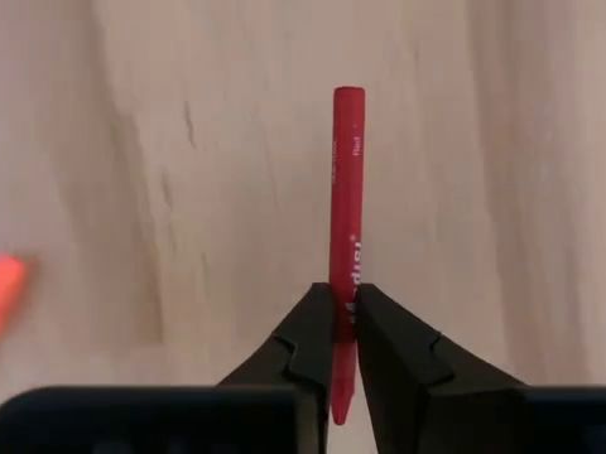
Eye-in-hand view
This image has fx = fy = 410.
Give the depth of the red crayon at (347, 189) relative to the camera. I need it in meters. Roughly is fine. The red crayon at (347, 189) sits about 0.10 meters away.
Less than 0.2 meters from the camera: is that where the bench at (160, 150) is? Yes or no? yes
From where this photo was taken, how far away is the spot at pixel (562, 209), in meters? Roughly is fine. The camera is 0.13 meters from the spot at pixel (562, 209).
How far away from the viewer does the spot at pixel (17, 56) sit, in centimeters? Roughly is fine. 12 centimeters.
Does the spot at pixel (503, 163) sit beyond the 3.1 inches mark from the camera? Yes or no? yes
